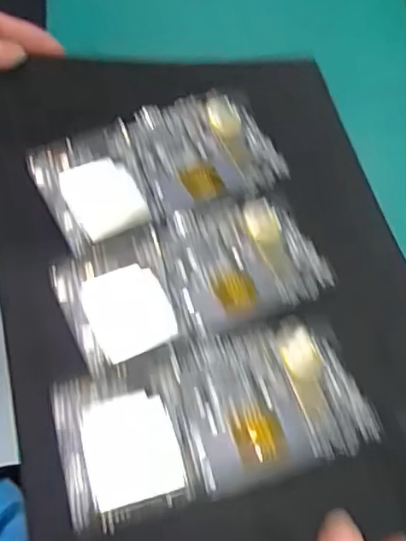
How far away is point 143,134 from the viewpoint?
1.283 ft

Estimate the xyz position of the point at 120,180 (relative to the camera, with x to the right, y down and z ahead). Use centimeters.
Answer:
(-5.0, -5.5, 37.4)

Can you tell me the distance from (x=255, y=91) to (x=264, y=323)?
0.597 ft

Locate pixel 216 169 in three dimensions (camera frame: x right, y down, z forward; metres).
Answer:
(0.009, -0.065, 0.392)

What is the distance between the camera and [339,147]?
438 millimetres

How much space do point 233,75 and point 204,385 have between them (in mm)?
234

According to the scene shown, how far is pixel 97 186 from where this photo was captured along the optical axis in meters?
0.369

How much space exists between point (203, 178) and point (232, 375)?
5.29 inches

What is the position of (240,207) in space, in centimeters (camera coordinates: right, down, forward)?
(2.4, -4.0, 38.4)

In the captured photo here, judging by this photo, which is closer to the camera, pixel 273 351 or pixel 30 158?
pixel 273 351

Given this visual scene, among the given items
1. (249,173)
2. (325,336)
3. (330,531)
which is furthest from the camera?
(249,173)

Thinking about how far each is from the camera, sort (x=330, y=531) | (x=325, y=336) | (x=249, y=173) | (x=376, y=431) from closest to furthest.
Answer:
(x=330, y=531), (x=376, y=431), (x=325, y=336), (x=249, y=173)

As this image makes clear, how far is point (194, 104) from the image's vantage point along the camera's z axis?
407 mm

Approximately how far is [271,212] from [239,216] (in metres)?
0.022

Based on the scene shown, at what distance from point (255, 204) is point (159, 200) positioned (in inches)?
2.45

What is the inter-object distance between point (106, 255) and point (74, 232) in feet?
0.074

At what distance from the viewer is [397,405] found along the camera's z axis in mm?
320

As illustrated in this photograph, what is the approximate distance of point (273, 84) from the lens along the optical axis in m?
0.432

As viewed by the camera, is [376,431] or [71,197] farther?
[71,197]

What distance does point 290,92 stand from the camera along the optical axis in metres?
0.432

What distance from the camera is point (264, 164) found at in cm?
40.5

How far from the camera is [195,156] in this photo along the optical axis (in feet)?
1.290

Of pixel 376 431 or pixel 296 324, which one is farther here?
pixel 296 324
